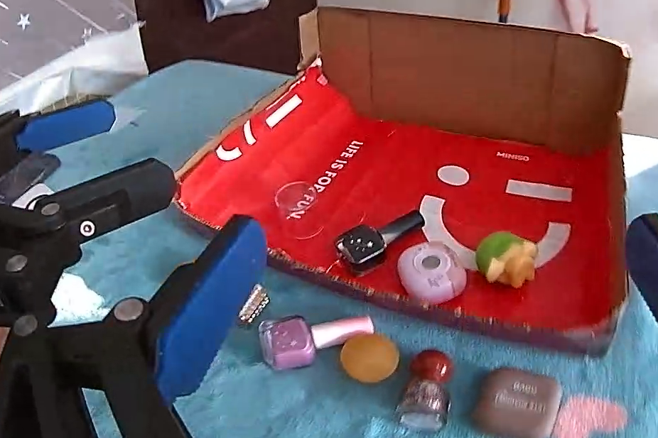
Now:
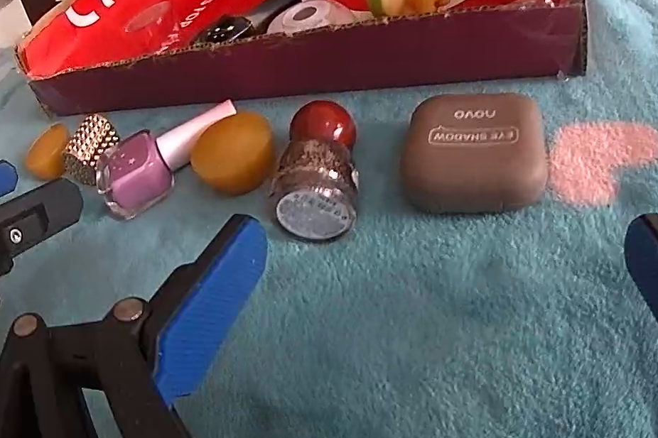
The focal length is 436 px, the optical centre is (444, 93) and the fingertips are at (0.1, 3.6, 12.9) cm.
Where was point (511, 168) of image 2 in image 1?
[533, 430]
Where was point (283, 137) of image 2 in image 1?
[405, 359]
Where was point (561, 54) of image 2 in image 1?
[591, 349]
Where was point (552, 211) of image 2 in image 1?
out of view
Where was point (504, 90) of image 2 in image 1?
[547, 368]
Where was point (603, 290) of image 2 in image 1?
out of view
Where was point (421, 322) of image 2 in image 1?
out of view
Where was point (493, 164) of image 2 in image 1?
[525, 424]
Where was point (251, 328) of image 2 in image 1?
out of view
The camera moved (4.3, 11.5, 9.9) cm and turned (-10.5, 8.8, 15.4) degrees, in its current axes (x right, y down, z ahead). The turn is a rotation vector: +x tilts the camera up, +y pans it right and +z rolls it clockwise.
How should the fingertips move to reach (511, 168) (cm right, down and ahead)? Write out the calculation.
In image 1: (533, 430)
Lens distortion: too large to triangulate
Depth ≈ 13.6 cm
Right of the camera = (x - centre x) × depth / focal length = (511 - 444) × 13.6 / 436 = 2.1 cm
Down from the camera = (y - centre y) × depth / focal length = (168 - 93) × 13.6 / 436 = 2.3 cm
From the fingertips = (right, down, depth) - fingertips = (2.1, 2.3, 13.6) - (0.1, 3.6, 12.9) = (2.0, -1.3, 0.7) cm
Between the fingers? maybe
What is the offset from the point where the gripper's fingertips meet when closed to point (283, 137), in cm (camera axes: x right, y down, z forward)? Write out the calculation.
In image 1: (405, 359)
Lens distortion: too large to triangulate
Depth ≈ 18.5 cm
Right of the camera ≈ -7.2 cm
Down from the camera ≈ 2.0 cm
From the fingertips = (right, down, depth) - fingertips = (-7.2, 2.0, 18.5) - (0.1, 3.6, 12.9) = (-7.3, -1.6, 5.6) cm
Between the fingers? no
